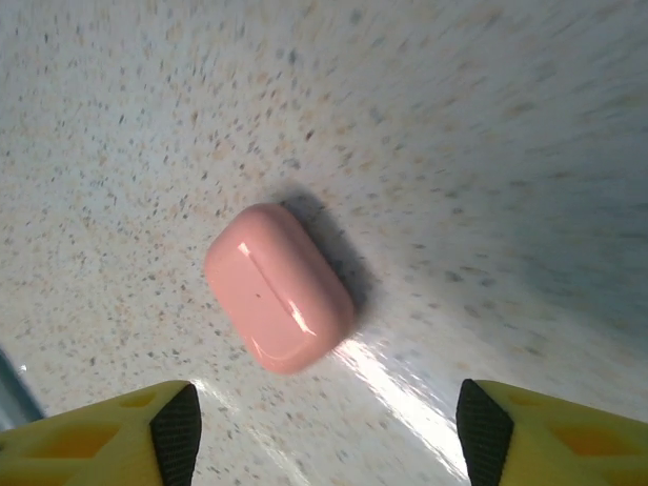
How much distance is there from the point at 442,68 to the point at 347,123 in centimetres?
3.5

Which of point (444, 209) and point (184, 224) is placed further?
point (184, 224)

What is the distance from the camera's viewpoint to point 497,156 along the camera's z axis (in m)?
0.124

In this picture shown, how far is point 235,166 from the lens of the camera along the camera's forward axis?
0.168 metres

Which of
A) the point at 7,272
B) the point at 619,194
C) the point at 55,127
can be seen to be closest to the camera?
the point at 619,194

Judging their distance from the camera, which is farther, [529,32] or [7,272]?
[7,272]

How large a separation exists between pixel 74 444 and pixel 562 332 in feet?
0.406

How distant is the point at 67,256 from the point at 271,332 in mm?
152

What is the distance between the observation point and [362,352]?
150 millimetres

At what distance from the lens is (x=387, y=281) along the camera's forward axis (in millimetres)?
143

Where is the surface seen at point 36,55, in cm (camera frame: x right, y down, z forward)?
(-15.6, -10.2, 22.2)

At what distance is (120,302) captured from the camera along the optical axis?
0.686ft

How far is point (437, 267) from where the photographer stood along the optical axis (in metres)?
0.135

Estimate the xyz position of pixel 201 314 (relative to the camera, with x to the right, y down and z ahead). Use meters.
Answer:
(-0.055, 0.032, 0.184)

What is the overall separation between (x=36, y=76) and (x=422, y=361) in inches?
9.73

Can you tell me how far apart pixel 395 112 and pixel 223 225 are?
0.274 ft

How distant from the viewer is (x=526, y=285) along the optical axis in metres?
0.123

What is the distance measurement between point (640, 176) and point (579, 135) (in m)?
0.019

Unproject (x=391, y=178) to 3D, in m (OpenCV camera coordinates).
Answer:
(0.023, -0.022, 0.139)

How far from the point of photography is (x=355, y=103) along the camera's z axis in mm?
143

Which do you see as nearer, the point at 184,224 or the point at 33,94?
the point at 184,224

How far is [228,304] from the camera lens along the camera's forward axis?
14.9 centimetres

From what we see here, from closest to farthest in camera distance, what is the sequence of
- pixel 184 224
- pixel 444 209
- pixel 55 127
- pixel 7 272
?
pixel 444 209, pixel 184 224, pixel 55 127, pixel 7 272
